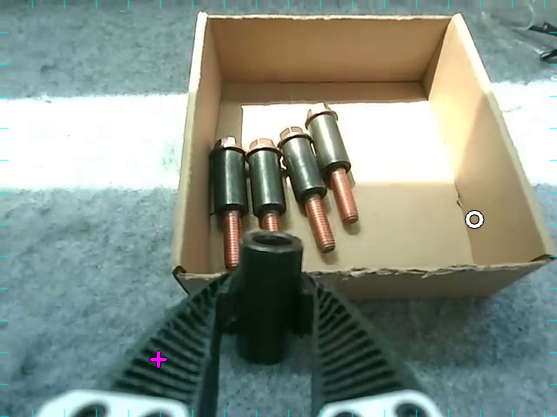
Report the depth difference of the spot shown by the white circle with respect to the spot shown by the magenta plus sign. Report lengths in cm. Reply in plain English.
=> It's 12.4 cm farther away.
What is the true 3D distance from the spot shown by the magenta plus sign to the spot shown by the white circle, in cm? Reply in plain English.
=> 18.0 cm or so.
